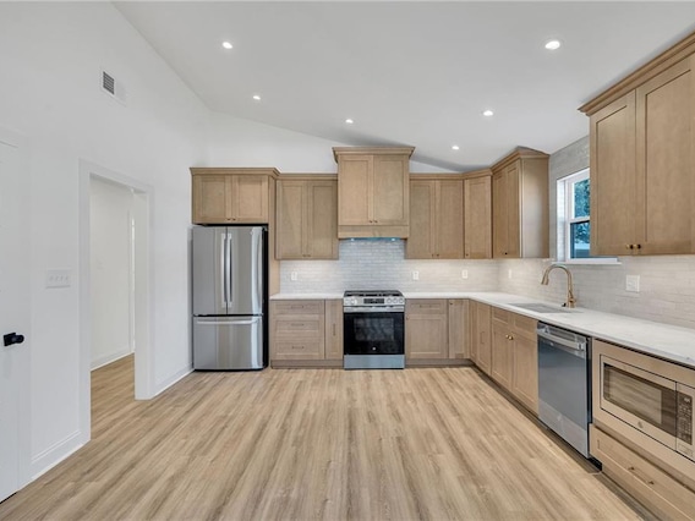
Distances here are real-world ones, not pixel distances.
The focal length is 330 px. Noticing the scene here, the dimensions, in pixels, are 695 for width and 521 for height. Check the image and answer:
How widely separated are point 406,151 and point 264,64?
1.91 metres

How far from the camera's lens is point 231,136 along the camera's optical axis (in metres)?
4.80

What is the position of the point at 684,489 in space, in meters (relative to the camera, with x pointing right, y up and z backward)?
(1.58, -1.08, -1.47)

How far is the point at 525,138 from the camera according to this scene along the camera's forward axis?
3267 mm

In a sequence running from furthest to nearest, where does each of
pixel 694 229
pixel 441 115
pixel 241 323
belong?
1. pixel 241 323
2. pixel 441 115
3. pixel 694 229

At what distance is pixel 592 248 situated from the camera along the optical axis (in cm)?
241

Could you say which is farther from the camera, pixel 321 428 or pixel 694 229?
pixel 321 428

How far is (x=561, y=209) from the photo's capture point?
3382 millimetres

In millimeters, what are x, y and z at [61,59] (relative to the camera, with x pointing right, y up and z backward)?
(-1970, 1393, -2354)

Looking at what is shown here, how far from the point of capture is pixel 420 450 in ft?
7.60

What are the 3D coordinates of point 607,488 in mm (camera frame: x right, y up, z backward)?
(1543, -1351, -1872)

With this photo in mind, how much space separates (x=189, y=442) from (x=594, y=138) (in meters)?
3.80

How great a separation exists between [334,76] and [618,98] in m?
2.22

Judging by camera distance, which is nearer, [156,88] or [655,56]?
[655,56]

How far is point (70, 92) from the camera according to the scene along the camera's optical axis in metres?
2.42

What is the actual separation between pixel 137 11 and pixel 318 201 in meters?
2.50

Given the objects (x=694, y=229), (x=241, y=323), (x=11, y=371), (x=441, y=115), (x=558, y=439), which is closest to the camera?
(x=694, y=229)

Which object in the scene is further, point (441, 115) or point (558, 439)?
point (441, 115)

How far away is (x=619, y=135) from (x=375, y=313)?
2.91 m

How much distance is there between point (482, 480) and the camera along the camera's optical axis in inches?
78.1

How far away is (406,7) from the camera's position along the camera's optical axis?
2.01 m

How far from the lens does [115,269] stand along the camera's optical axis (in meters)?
4.76

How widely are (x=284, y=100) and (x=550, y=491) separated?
4.20 m
